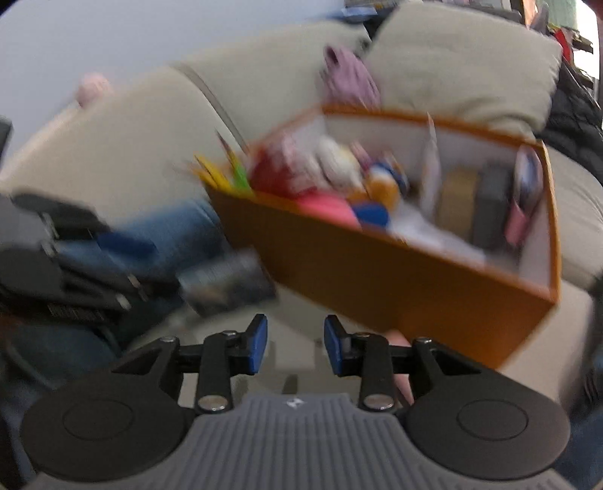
the surface at (287, 19) observed depth (centimeters) = 68.7
camera range to the surface at (171, 59) (centimeters) = 50.0
deeper object, the surface at (210, 245) vs the surface at (272, 385) = surface at (210, 245)
the surface at (232, 290) depth (from camera) (centimeters) = 26.0
